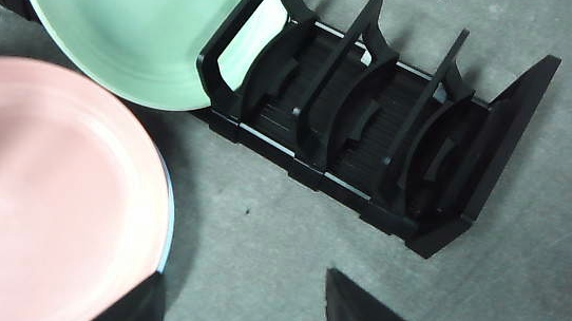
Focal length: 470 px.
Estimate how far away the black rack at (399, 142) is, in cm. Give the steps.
Actual size ≈ 18.0 cm
Opposite edges: (229, 14), (505, 165)
Apparent size = sqrt((505 - 229)^2 + (165 - 14)^2) = 315 px
Distance = focal length * actual size / apparent size = 470 * 18.0 / 315 = 26.9 cm
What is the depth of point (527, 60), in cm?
35.9
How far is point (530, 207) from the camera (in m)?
0.319
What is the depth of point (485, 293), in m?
0.301
